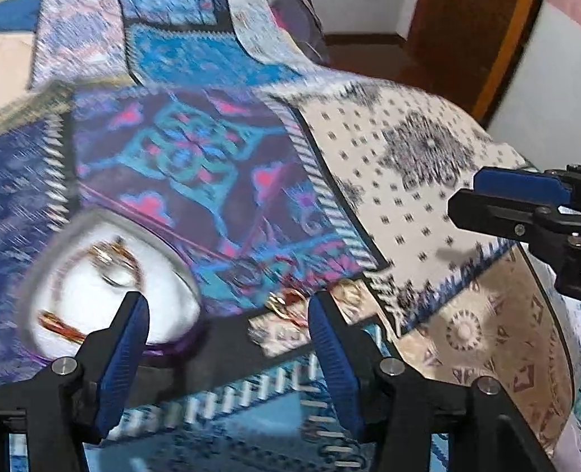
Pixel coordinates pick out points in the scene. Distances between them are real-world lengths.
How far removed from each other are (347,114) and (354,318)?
0.209m

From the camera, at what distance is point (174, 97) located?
0.287 meters

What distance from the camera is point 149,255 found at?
0.615 ft

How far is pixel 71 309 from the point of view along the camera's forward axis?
6.06 inches

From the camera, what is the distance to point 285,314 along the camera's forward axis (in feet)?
0.689

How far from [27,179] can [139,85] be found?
0.158m

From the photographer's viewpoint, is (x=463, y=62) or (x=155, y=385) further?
(x=463, y=62)

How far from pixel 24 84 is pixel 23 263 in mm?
401

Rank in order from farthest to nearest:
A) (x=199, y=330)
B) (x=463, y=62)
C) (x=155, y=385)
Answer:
1. (x=463, y=62)
2. (x=199, y=330)
3. (x=155, y=385)

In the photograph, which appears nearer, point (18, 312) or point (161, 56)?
point (18, 312)

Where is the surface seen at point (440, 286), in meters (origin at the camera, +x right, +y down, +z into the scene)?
(0.109, 0.037, 0.231)

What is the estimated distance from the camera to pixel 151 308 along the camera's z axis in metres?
0.169

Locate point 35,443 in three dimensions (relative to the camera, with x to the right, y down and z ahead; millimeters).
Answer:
(-46, 42, 44)

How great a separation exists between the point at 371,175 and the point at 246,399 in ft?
0.714

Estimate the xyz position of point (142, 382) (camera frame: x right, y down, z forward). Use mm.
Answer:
(-75, 80, 160)

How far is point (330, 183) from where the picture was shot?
0.948 ft

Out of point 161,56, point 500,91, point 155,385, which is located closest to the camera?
point 155,385

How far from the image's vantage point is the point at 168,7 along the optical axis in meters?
0.545

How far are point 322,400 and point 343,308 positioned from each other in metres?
0.064

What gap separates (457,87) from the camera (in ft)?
5.682

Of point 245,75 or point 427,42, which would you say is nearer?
point 245,75

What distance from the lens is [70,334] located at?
0.478 feet

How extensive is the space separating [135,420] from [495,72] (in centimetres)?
133.3
